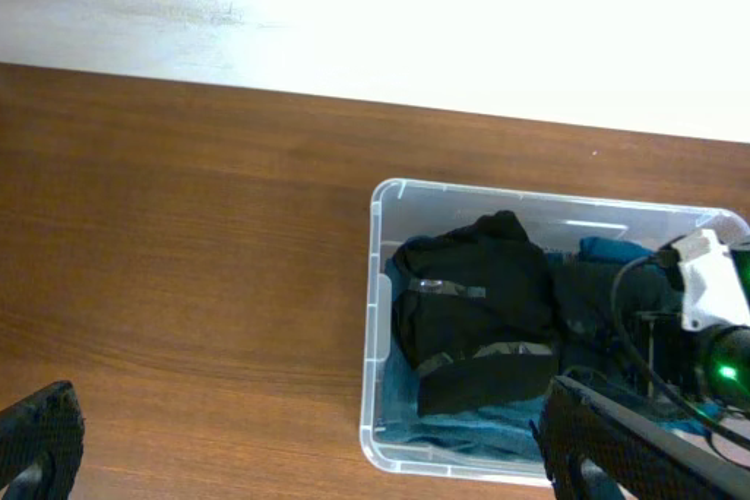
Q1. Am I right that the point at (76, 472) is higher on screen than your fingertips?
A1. No

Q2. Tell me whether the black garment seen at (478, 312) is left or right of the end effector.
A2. Right

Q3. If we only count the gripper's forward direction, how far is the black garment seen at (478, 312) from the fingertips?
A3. Around 30.5 cm

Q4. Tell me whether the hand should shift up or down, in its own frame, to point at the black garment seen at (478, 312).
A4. Down

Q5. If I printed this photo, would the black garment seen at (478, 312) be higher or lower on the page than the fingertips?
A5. Higher

